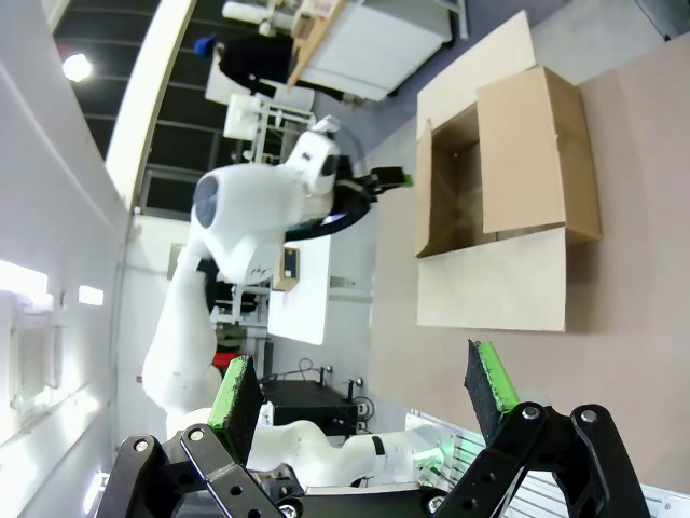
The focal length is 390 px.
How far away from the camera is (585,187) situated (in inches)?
19.20

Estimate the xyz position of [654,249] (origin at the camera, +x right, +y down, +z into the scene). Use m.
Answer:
(0.426, -0.029, 0.406)

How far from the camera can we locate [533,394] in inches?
22.87

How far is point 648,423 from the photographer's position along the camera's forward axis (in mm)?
369

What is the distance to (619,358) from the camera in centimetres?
44.5

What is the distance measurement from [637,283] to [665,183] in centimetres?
14.5

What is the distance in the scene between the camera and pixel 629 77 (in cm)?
43.2

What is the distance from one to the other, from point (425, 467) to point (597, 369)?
623 millimetres

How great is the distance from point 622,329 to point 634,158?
9.85 inches

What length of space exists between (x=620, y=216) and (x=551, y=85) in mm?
221

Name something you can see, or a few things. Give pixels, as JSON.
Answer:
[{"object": "box", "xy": [507, 194]}]

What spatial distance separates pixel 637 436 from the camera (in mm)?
380

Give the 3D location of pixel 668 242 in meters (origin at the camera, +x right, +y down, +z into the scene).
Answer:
(0.433, -0.038, 0.383)

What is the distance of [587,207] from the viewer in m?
0.48

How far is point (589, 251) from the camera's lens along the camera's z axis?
528 mm
